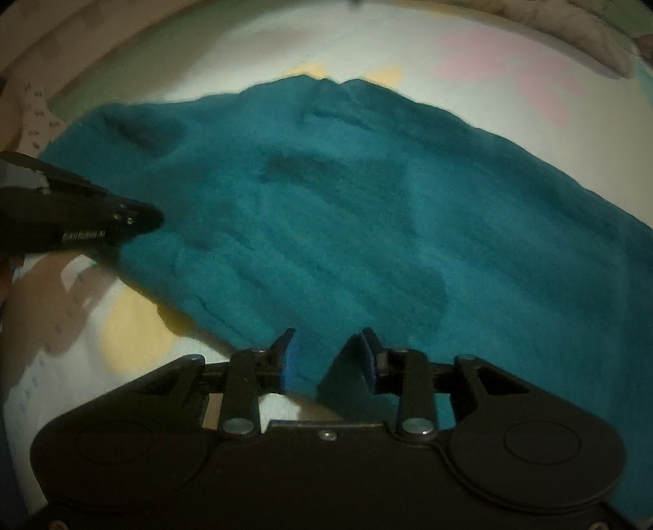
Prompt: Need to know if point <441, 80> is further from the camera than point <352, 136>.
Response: yes

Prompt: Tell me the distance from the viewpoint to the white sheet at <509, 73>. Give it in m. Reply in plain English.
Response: It's about 0.298 m away.

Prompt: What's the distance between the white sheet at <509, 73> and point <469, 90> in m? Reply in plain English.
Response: Roughly 0.114 m.

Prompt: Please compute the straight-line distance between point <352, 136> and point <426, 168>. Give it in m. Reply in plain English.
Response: ~0.060 m

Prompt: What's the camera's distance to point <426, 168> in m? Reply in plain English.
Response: It's about 0.194 m away.

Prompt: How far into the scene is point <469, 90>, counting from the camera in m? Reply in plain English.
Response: It's about 0.275 m away.

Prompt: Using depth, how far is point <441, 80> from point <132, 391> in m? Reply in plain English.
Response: About 0.382 m apart.

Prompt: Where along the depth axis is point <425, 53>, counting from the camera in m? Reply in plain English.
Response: Roughly 0.321 m.

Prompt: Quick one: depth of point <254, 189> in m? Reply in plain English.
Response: Somewhere near 0.202 m.

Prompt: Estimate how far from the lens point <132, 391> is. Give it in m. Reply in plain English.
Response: Close to 0.066 m.

